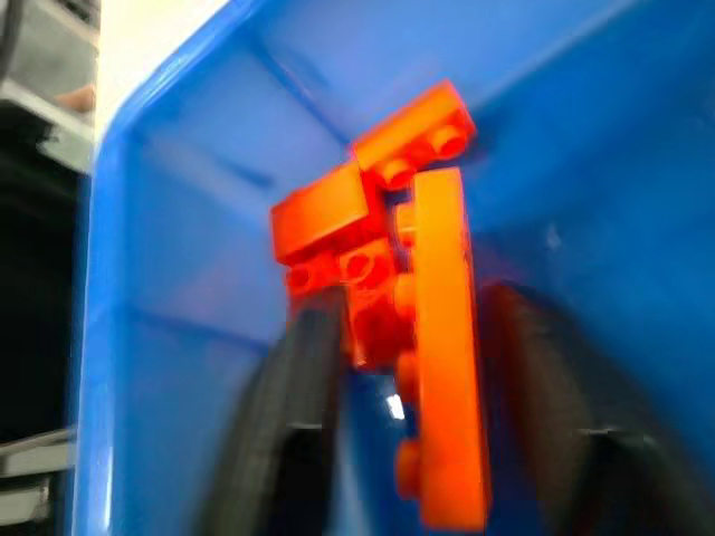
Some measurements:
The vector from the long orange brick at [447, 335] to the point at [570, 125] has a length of seven centimetres.
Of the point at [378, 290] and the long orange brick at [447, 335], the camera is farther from the point at [378, 290].
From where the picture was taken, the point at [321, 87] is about twelve centimetres away.
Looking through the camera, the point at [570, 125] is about twelve centimetres away.
